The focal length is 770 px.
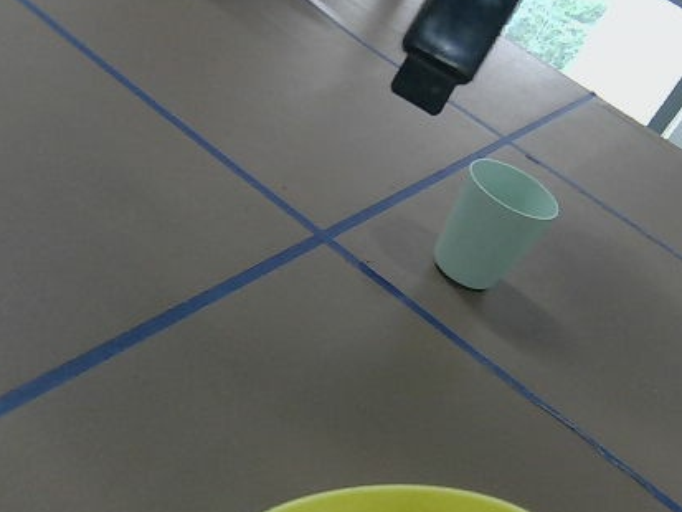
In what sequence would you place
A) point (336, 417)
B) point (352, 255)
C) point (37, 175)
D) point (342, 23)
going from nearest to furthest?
point (336, 417) → point (37, 175) → point (352, 255) → point (342, 23)

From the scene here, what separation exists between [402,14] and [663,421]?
2.422 feet

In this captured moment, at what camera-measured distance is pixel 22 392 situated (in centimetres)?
37.8

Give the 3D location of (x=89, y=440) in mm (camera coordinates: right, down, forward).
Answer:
(-123, 90, 371)

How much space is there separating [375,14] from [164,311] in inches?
28.75

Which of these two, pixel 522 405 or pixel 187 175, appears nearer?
pixel 522 405

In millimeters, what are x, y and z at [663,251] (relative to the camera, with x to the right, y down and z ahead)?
(354, -4, 844)

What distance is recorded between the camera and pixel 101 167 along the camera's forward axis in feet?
1.803

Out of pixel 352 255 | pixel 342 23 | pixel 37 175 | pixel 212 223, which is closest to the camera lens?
pixel 37 175

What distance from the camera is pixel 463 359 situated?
54.5cm

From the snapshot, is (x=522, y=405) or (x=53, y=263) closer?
(x=53, y=263)

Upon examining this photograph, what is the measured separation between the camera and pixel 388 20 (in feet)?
3.519

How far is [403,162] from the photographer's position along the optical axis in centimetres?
75.4

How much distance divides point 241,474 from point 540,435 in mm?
223

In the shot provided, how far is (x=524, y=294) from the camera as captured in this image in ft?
2.135

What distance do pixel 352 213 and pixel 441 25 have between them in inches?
16.08

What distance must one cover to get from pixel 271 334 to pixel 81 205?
0.153m

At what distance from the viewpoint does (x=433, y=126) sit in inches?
33.60

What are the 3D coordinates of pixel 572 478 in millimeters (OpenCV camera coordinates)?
(150, 144, 491)

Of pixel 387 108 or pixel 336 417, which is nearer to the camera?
pixel 336 417

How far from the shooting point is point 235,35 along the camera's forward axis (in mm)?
824

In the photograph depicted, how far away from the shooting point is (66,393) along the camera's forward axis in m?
0.387

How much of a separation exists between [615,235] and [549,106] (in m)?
0.306
